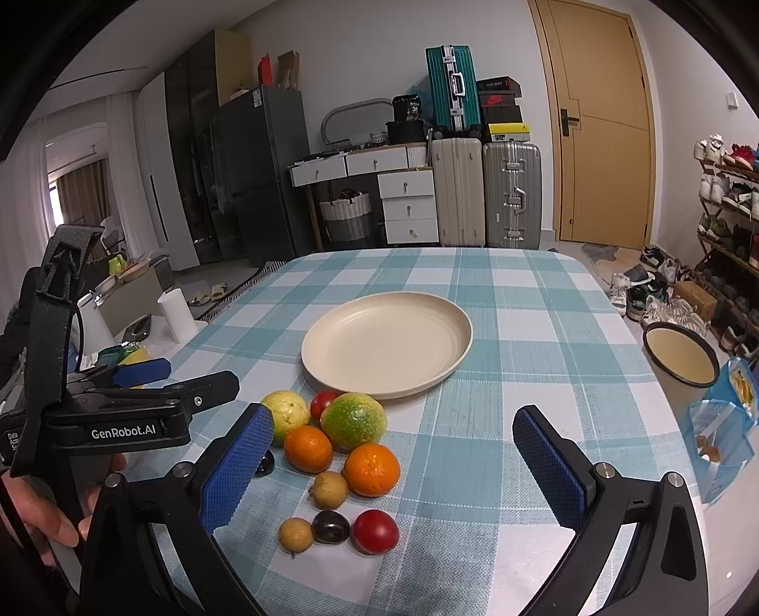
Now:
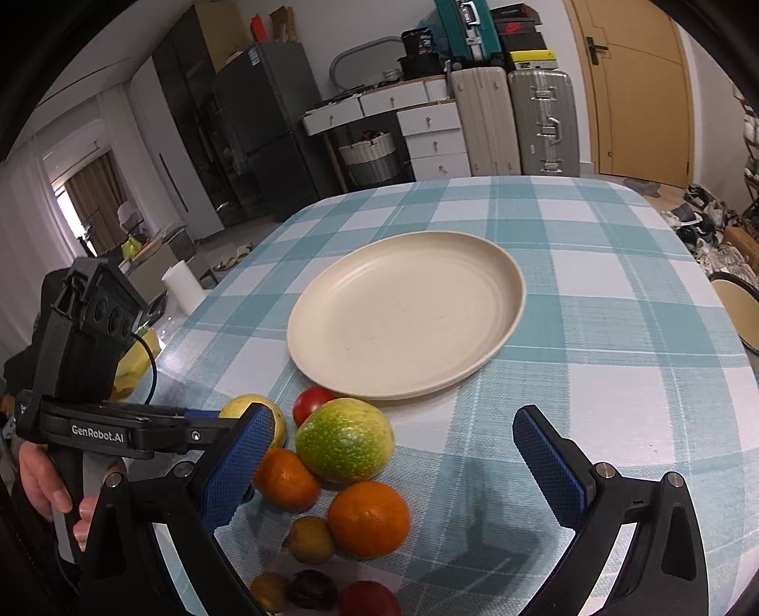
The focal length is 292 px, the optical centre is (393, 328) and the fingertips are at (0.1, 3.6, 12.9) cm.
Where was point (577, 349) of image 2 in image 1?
[509, 373]
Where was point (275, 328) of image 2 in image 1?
[283, 354]
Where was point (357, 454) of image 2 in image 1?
[367, 422]
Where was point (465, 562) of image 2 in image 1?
[439, 500]
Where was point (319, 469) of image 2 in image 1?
[338, 434]
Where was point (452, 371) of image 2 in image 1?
[421, 382]
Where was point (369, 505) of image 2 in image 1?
[375, 458]
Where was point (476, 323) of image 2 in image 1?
[438, 356]
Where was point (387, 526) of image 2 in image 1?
[387, 472]
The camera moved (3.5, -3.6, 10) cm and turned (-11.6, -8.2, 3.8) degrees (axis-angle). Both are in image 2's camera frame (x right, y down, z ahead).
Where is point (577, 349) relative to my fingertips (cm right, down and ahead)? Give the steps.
Match in image 1: (509, 373)
Lens distortion: large, but it mostly cancels out here
With the camera's turn undone = (509, 373) rotated by (11.6, 8.2, -3.8) degrees = (560, 305)
Disparity in y = 305 − 349 = -44 px
Pixels from centre = 305 − 328 = -23 px
Depth = (focal length × move down − pixels from centre × move ahead) / disparity = (292 × (-3.6) − (-23) × 10) / (-44) = (-1051.2 − (-230)) / (-44) = -821.2 / (-44) = 18.7 cm
Right of the camera ≈ 13.8 cm
Down from the camera ≈ 1.6 cm
From the fingertips = (right, down, depth) − fingertips = (13.8, 1.6, 18.7) − (0.1, 3.6, 12.9) = (13.7, -2.0, 5.8) cm
Would closing now pinch that exact spot? no
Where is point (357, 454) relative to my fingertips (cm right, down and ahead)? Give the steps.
Match in image 1: (367, 422)
Lens distortion: small
With the camera's turn undone = (367, 422) rotated by (11.6, 8.2, -3.8) degrees = (413, 360)
Disparity in y = 360 − 454 = -94 px
Pixels from centre = 360 − 328 = 32 px
Depth = (focal length × move down − pixels from centre × move ahead) / disparity = (292 × (-3.6) − 32 × 10) / (-94) = (-1051.2 − 320) / (-94) = -1371.2 / (-94) = 14.6 cm
Right of the camera ≈ -1.9 cm
Down from the camera ≈ 6.8 cm
From the fingertips = (right, down, depth) − fingertips = (-1.9, 6.8, 14.6) − (0.1, 3.6, 12.9) = (-2.0, 3.2, 1.7) cm
Would closing now pinch that exact spot? no
